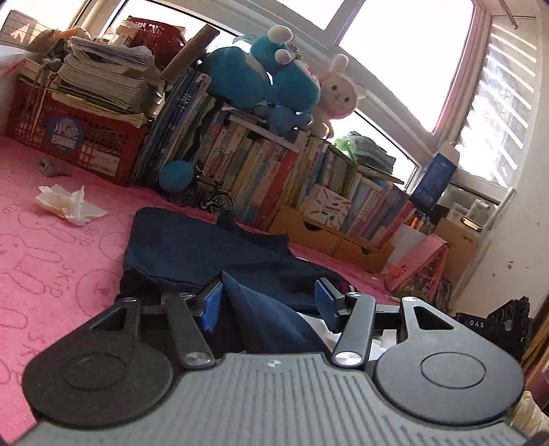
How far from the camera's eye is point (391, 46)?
2.441 ft

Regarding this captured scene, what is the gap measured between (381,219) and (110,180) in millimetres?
827

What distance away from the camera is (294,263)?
1.529ft

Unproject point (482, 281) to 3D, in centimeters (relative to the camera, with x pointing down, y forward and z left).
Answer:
(20.8, 65.6, -72.9)

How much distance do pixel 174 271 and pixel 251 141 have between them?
44.6 cm

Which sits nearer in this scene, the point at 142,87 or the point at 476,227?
the point at 142,87

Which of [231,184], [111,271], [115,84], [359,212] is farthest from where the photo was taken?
[359,212]

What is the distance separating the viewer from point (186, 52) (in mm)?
428

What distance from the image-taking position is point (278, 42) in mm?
491

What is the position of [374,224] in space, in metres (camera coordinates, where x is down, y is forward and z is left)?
(0.009, 0.846, -0.353)

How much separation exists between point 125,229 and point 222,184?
31.0cm

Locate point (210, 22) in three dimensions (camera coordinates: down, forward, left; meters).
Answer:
(-0.596, 0.577, 0.189)

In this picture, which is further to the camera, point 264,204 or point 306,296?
point 264,204

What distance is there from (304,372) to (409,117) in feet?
3.54

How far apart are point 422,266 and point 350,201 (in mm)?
309

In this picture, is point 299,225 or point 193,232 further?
point 299,225

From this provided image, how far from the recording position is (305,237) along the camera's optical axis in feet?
2.35

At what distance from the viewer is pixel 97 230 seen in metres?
0.30

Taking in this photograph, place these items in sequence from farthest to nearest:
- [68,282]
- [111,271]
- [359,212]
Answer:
[359,212] > [111,271] > [68,282]

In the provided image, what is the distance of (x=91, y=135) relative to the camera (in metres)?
0.42

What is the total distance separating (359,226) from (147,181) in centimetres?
63.9

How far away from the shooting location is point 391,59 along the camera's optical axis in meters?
0.77

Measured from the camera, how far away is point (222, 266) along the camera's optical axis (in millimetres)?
347
